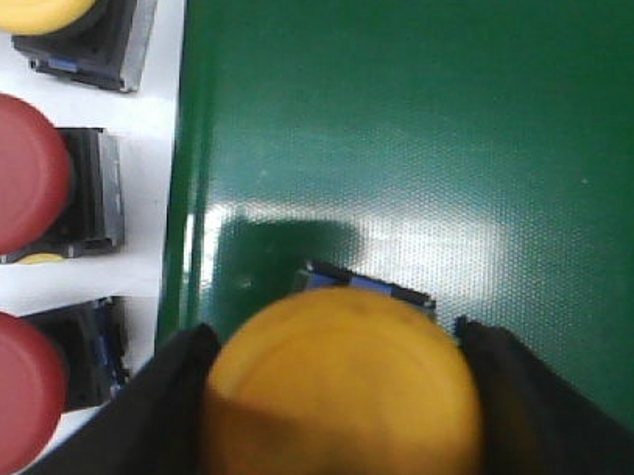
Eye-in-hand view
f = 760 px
> Distance of the surface at (x=446, y=457) from the lens?
About 10.2 cm from the camera.
> Distance of the surface at (x=511, y=31) from the lens?
About 18.4 cm from the camera.
> Distance of the surface at (x=472, y=42) from the lens?
About 18.4 cm from the camera.
